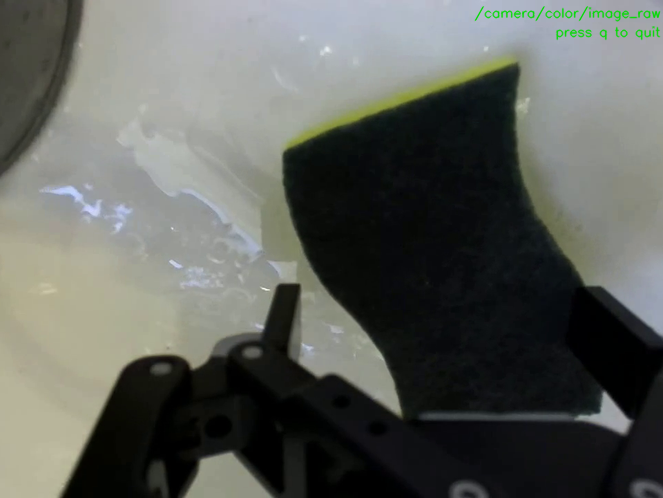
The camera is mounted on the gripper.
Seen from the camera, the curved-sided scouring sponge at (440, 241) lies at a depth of 5.9 inches.
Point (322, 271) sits 6.2 inches from the camera.
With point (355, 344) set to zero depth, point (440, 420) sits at -3.4 inches.
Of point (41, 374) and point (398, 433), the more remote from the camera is point (41, 374).
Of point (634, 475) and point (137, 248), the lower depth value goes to point (634, 475).
